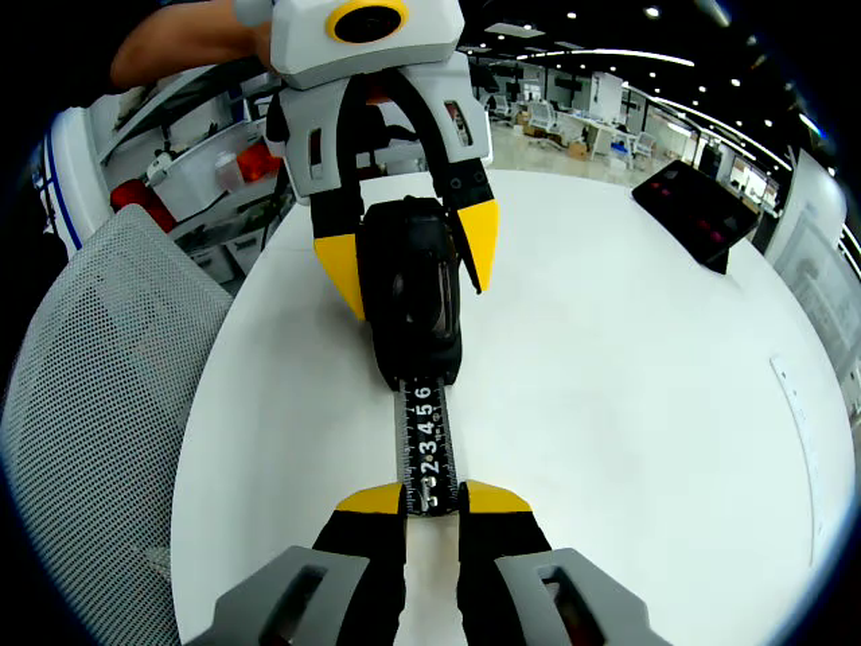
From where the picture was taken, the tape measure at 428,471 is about 11.9 cm away.
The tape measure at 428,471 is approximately 2.3 cm in width.
